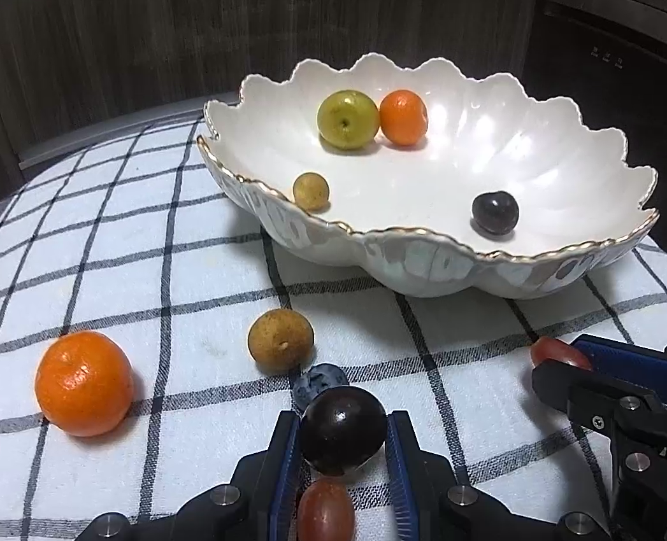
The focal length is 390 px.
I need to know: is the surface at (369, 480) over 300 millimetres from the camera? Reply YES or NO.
NO
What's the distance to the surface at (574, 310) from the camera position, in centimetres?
18.3 centimetres from the camera.
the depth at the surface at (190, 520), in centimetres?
Maybe 6.3 centimetres.
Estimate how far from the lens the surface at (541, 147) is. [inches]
The depth is 10.8 inches.
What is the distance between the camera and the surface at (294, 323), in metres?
Looks like 0.154 metres.
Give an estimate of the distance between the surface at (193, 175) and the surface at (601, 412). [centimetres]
~29.5 centimetres
